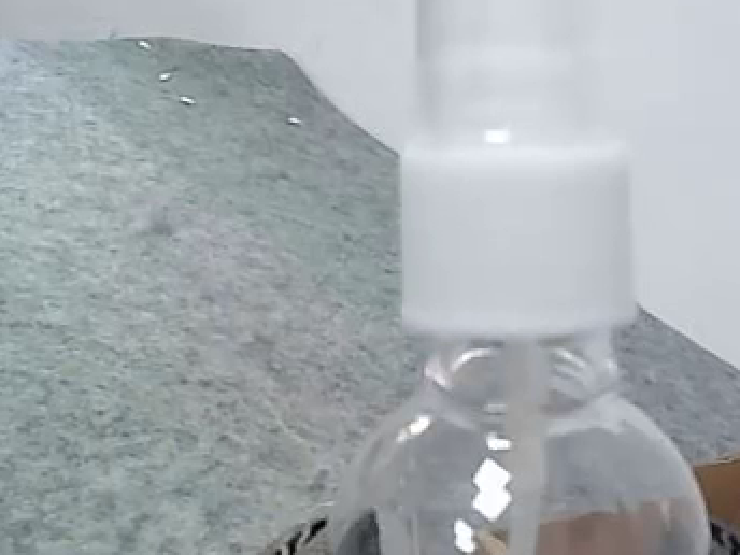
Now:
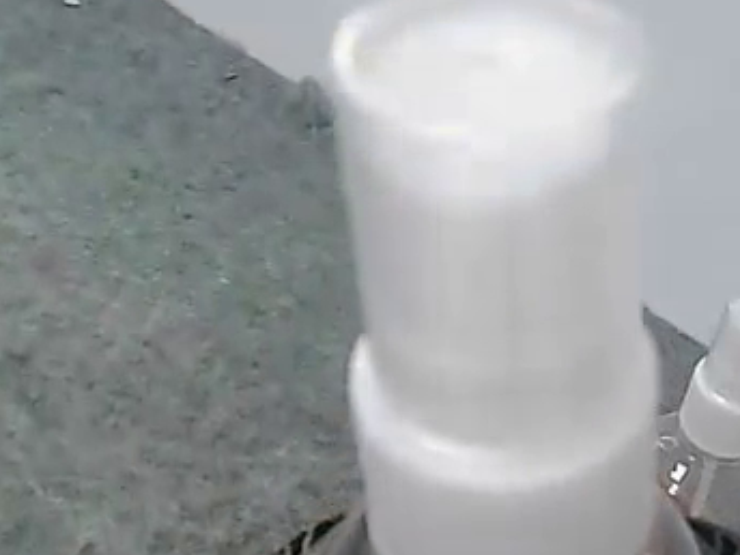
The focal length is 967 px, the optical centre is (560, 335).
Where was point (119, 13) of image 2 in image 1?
[330, 133]
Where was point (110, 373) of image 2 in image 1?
[335, 362]
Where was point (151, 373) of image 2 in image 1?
[365, 369]
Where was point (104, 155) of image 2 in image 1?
[322, 223]
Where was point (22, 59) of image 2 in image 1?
[258, 153]
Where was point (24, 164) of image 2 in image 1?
[263, 219]
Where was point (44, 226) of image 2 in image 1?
[279, 261]
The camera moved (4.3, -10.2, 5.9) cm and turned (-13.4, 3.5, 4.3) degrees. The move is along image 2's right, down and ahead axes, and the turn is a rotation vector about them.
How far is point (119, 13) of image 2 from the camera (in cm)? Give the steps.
In image 1: (330, 133)
Lens distortion: small
With the camera's turn undone = (330, 133) rotated by (13.4, -3.5, -4.3) degrees = (220, -103)
Shift in y = -103 − 13 = -116 px
Pixels from centre = -103 − 335 = -438 px
Depth = (focal length × move down − pixels from centre × move ahead) ÷ shift = (967 × (-10.2) − (-438) × 5.9) ÷ (-116) = (-9863.4 − (-2584.2)) ÷ (-116) = -7279.2 ÷ (-116) = 62.8 cm
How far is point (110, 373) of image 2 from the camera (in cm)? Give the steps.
In image 1: (335, 362)
Lens distortion: small
With the camera's turn undone = (335, 362) rotated by (13.4, -3.5, -4.3) degrees = (261, 152)
Shift in y = 152 − 373 = -221 px
Pixels from centre = 152 − 335 = -183 px
Depth = (focal length × move down − pixels from centre × move ahead) ÷ shift = (967 × (-10.2) − (-183) × 5.9) ÷ (-221) = (-9863.4 − (-1079.7)) ÷ (-221) = -8783.7 ÷ (-221) = 39.7 cm
